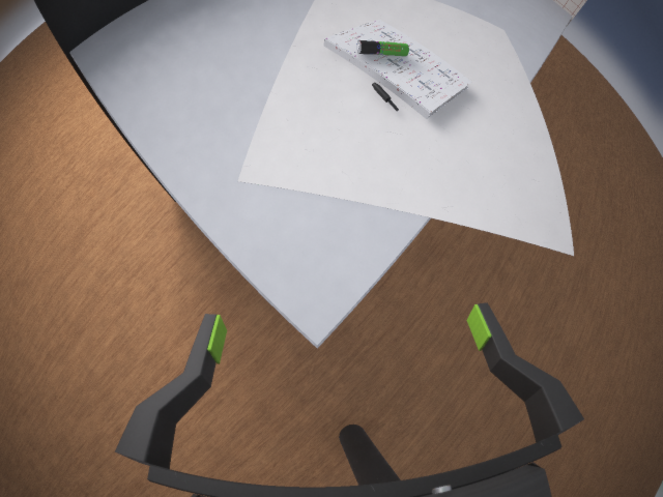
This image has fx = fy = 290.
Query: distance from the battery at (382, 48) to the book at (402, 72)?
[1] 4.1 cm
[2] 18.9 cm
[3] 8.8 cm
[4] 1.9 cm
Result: 1
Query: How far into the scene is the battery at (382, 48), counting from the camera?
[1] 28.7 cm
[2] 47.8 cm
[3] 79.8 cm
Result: 1
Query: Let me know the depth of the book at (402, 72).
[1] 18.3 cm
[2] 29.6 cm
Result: 2
